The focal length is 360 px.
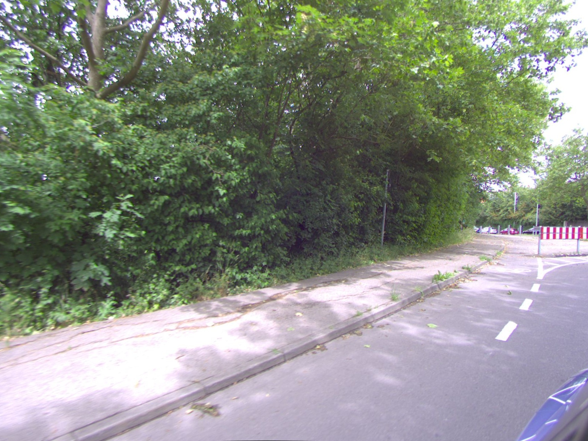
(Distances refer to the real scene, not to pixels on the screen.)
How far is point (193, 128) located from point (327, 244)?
4607 mm

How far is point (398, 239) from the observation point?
13088mm

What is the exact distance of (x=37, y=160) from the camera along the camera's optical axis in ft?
16.1

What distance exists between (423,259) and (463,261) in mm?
1270

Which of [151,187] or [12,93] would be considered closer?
[12,93]

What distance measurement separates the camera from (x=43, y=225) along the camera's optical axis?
4.23 metres

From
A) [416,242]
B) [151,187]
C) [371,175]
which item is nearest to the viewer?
[151,187]

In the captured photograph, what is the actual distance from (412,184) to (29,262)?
12.1 m

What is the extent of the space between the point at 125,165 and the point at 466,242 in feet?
60.1

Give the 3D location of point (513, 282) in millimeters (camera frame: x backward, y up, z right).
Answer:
(-8522, -1325, 4869)

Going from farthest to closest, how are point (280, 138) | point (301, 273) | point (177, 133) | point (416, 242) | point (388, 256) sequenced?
point (416, 242)
point (388, 256)
point (280, 138)
point (301, 273)
point (177, 133)

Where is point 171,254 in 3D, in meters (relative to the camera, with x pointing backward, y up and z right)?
(-5.90, -0.54, -2.03)

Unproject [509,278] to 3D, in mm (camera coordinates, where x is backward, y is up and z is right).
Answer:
(-9148, -1325, 5136)

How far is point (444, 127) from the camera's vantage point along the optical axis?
11391mm

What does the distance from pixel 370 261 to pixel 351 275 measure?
2255 millimetres

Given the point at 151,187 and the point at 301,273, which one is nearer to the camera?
the point at 151,187

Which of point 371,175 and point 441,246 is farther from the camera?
point 441,246

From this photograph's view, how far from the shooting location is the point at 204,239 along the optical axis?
6094mm

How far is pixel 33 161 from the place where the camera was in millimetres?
4294

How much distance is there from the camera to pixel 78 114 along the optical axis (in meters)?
4.93

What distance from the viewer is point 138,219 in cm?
567

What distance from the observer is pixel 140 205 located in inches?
203

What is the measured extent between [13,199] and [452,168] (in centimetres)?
1676
